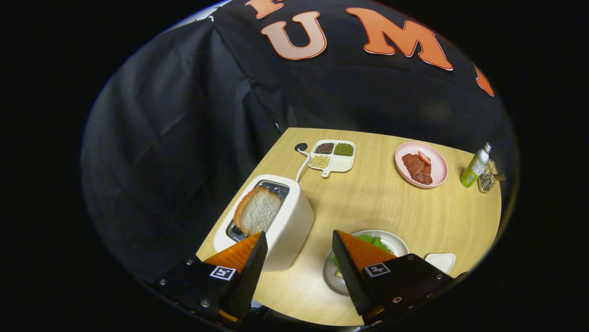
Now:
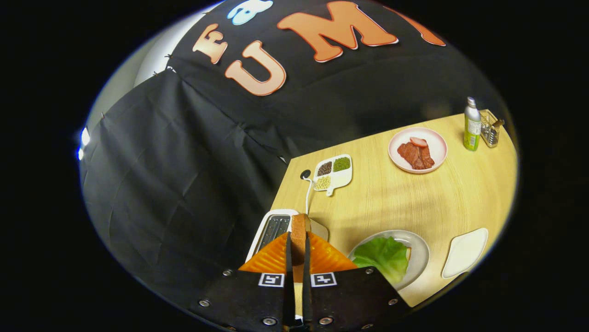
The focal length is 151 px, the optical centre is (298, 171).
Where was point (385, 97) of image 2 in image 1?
[410, 106]
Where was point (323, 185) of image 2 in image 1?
[319, 164]
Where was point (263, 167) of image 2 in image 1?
[254, 127]
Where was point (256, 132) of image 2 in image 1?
[262, 91]
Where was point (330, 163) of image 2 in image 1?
[332, 145]
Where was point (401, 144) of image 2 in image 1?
[407, 153]
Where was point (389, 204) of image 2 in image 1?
[380, 203]
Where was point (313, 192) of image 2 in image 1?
[306, 168]
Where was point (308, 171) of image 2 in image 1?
[305, 145]
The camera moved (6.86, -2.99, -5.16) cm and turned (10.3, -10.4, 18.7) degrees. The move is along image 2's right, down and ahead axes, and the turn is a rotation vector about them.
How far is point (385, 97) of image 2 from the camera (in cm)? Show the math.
Same point in image 1: (410, 106)
Lens distortion: too large to triangulate
Estimated depth ≈ 46.8 cm
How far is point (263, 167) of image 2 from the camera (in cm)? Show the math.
Same point in image 1: (254, 127)
Lens distortion: too large to triangulate
Estimated depth ≈ 106.3 cm
